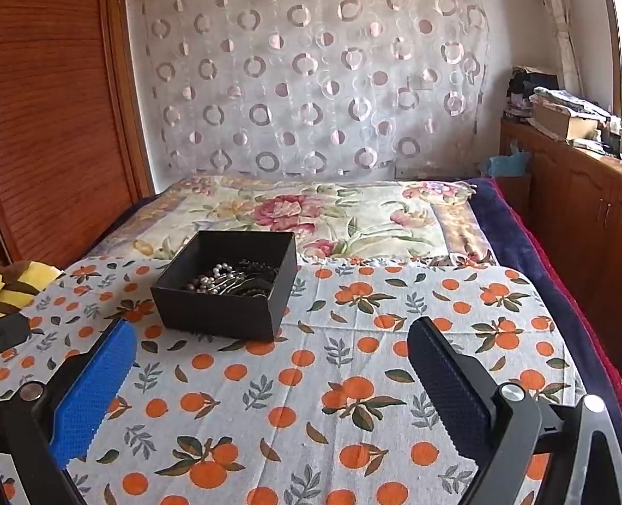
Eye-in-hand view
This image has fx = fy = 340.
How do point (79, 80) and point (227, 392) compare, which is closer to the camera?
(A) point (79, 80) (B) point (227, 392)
B
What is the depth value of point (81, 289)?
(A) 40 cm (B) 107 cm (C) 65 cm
A
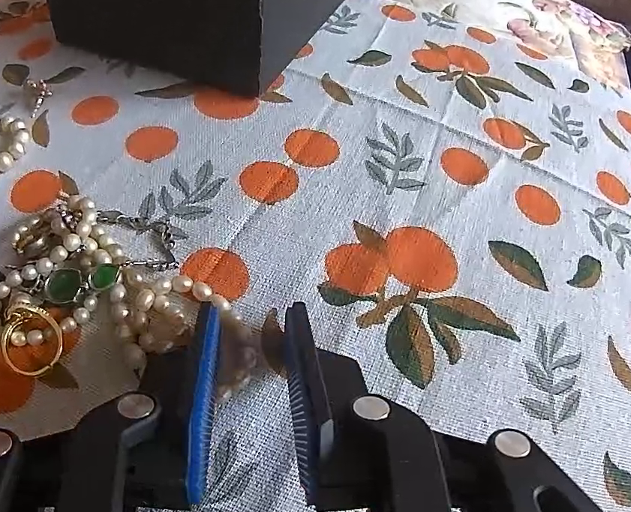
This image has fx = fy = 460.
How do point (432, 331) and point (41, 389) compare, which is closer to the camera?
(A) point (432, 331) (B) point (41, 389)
B
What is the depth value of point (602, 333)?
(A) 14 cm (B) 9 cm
A
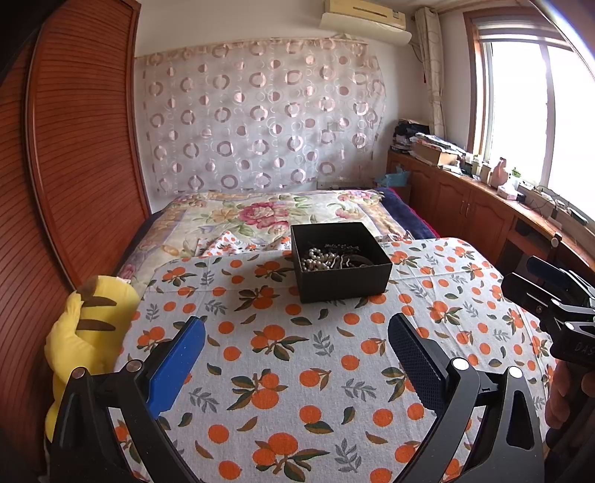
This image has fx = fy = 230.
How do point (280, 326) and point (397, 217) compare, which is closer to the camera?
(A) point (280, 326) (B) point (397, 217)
A
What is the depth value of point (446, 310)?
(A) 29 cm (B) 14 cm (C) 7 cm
A
